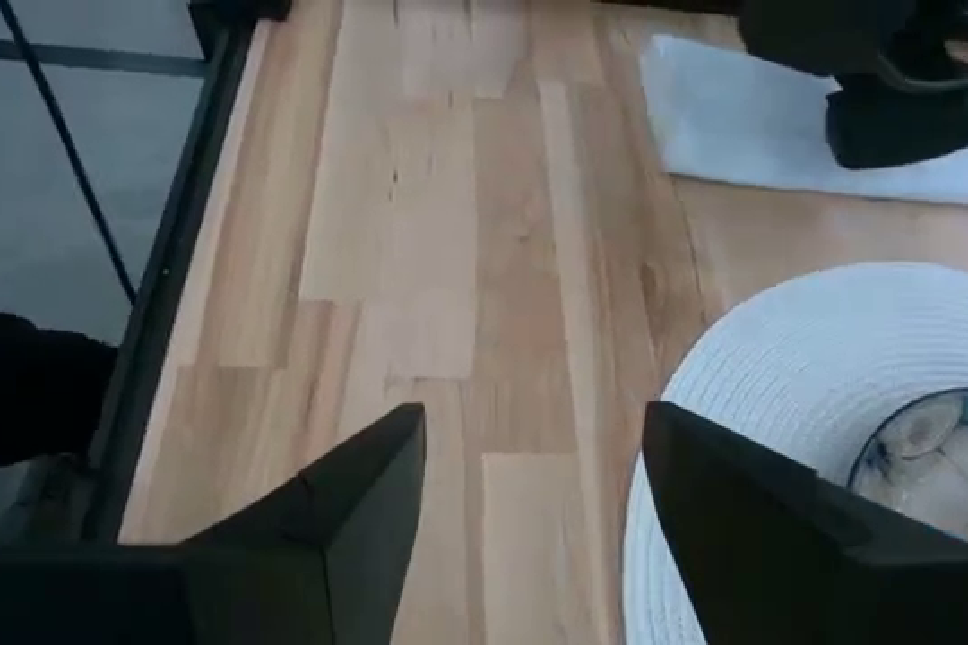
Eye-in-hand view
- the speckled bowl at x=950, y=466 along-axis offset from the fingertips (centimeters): 12.9
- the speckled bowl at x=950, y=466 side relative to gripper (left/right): right
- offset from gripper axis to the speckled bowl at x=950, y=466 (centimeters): 20.5 right, then 9.7 down
